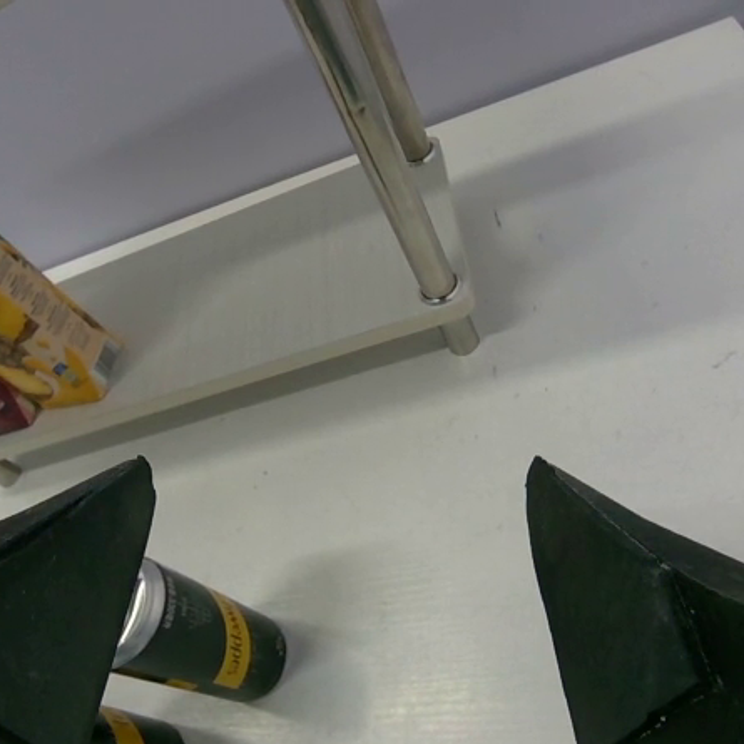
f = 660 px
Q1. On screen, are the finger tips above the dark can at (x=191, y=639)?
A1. yep

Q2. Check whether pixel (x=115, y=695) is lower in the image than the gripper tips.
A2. yep

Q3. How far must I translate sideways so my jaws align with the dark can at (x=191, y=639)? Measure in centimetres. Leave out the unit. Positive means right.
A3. -8.2

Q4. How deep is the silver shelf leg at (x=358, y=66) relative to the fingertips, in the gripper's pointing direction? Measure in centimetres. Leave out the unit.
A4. 25.6

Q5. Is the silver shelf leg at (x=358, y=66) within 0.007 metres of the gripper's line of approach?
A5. nope

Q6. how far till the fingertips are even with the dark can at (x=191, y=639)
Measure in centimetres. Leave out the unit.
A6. 3.8

